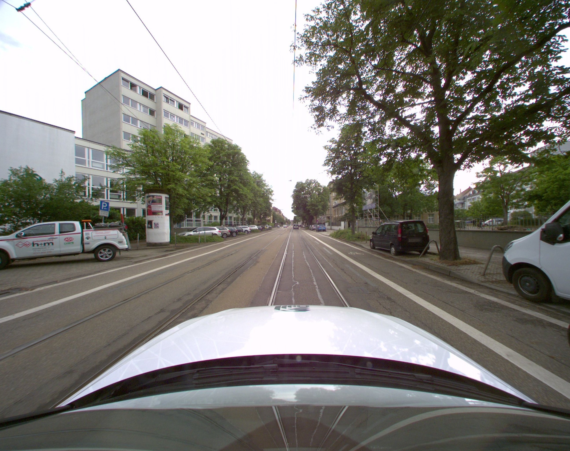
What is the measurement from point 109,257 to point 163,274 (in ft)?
16.5

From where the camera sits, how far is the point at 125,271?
775cm

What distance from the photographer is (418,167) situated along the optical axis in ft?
34.7

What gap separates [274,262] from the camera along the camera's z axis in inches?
348

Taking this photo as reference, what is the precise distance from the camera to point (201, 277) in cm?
642

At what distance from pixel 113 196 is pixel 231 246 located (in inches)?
894

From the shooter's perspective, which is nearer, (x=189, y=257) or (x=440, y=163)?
(x=440, y=163)

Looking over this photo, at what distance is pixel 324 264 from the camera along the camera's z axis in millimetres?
8214

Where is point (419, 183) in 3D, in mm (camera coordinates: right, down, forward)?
(6553, -2027, 10667)

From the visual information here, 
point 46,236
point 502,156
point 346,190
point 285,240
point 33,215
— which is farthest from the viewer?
point 346,190

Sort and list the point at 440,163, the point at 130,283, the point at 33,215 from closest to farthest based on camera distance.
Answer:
the point at 130,283 < the point at 440,163 < the point at 33,215

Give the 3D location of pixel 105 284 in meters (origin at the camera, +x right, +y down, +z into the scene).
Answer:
(-5.02, 1.63, 5.85)

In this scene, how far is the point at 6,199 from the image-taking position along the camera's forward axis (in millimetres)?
10988

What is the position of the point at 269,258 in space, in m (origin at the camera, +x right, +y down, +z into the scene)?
(-0.88, 1.56, 9.85)

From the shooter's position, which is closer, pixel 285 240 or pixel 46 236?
pixel 46 236

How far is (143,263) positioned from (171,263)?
4.59 feet

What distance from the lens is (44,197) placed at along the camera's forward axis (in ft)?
40.7

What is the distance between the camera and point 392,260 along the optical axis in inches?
368

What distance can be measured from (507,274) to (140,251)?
676 inches

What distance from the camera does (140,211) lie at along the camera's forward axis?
1213 inches

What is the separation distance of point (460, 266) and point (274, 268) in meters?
6.32

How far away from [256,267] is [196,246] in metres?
11.0

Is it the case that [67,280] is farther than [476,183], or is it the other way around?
[476,183]
